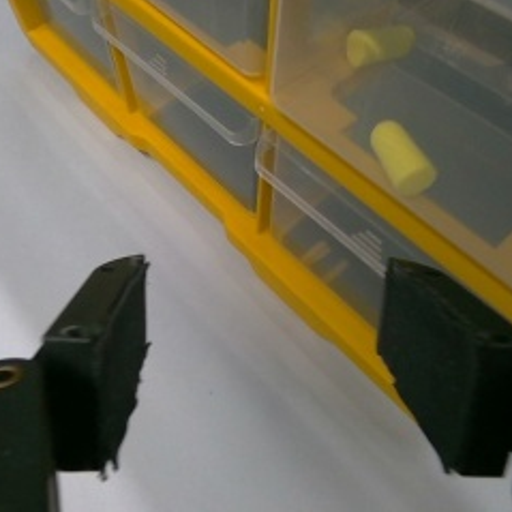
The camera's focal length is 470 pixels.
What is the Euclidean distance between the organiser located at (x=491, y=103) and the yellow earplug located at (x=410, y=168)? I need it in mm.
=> 29 millimetres
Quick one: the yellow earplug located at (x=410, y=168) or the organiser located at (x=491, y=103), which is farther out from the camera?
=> The yellow earplug is deeper.
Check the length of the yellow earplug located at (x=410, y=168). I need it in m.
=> around 0.023 metres
